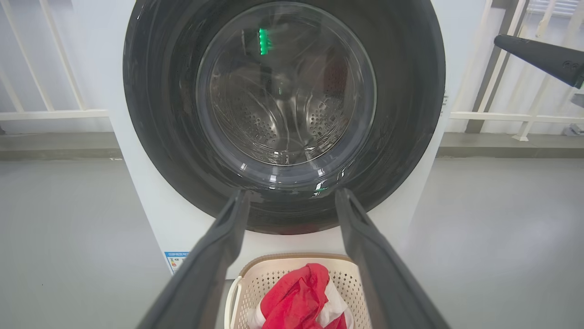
Out of the point at (504, 295) and the point at (164, 49), which one is the farther away?
Answer:
the point at (504, 295)
Out of the point at (100, 251) and the point at (225, 179), which one is the farther away?
Answer:
the point at (100, 251)
What's the as-the-crow-flies distance from the point at (511, 143) to the point at (100, 251), in inches?
Answer:
roughly 84.3 inches
Can you estimate how far the point at (504, 295) is from the point at (492, 99), in inches?
Answer:
roughly 48.7 inches
From where this photo was taken, how far away is the point at (492, 99), in inches?
Answer:
roughly 51.0 inches
Could you estimate how far the point at (94, 135) is from the camera, in inches?
Answer:
roughly 51.7 inches
Work out how far the point at (511, 143) is from the camera's viewpoint. I need it in inches.
Answer:
roughly 52.2 inches
